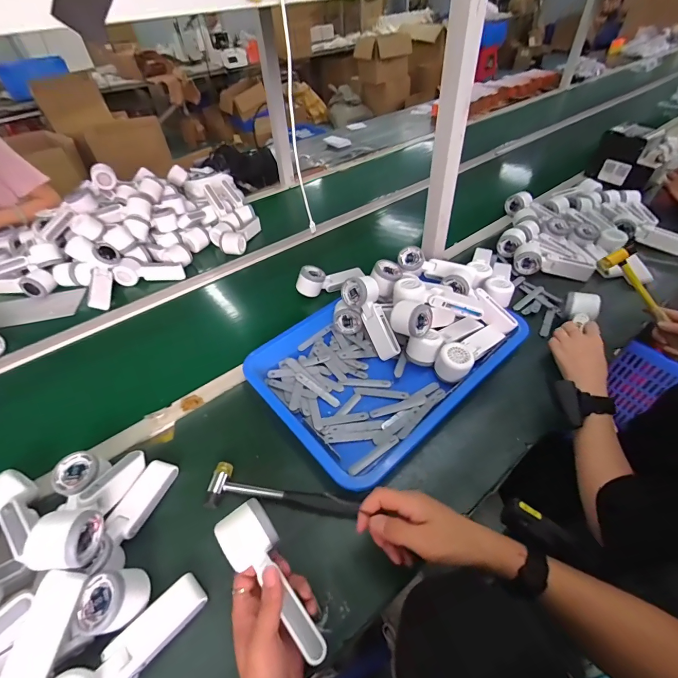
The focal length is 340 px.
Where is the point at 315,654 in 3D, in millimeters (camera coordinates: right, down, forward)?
(-23, 315, 342)

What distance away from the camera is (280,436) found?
1.839 feet

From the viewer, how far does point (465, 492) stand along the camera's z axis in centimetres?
48.9

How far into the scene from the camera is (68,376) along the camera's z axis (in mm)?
730

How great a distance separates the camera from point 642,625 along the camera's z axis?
0.333 m

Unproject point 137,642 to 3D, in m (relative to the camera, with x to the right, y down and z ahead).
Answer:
(-0.224, 0.337, 0.380)

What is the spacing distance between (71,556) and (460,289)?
0.709m

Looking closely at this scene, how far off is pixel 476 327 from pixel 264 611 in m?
0.561

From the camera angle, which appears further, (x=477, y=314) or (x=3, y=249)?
(x=3, y=249)

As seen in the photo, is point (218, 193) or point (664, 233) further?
point (218, 193)

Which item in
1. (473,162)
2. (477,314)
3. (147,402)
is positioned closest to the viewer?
(477,314)

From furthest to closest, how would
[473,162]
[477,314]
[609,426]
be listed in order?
[473,162] > [477,314] > [609,426]

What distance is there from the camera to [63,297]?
88.6 cm

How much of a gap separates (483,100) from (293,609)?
109.01 inches

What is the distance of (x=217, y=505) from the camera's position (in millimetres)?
484

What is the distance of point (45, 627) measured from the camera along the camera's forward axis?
355 mm

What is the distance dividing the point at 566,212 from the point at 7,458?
139.0cm

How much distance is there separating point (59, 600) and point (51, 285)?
2.666 ft

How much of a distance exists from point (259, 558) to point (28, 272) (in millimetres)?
999

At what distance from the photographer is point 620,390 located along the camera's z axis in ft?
4.100

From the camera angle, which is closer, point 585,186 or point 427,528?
point 427,528

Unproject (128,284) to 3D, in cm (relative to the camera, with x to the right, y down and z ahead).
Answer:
(-55.3, -14.2, 89.8)

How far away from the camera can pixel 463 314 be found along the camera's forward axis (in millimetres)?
637
